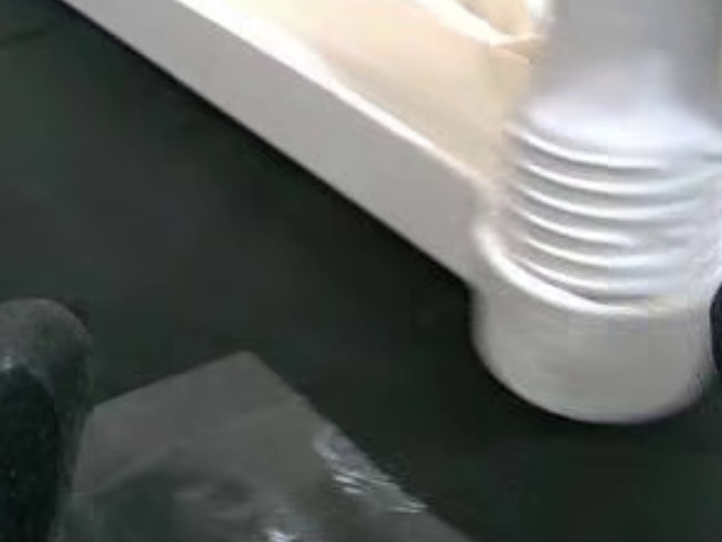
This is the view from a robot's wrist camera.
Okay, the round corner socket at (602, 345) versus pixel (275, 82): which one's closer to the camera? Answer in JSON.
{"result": "round corner socket at (602, 345)"}

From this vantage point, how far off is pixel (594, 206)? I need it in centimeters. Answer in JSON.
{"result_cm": 18.6}

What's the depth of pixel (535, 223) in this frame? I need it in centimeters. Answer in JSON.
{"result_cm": 19.6}

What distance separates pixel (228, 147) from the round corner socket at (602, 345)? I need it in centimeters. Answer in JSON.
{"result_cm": 15.2}

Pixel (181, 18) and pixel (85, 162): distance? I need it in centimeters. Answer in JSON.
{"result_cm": 5.6}

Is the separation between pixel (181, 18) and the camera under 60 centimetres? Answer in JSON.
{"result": true}

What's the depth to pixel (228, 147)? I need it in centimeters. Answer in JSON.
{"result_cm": 31.4}

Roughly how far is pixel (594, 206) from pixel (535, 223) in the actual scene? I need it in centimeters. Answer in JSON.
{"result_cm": 1.4}

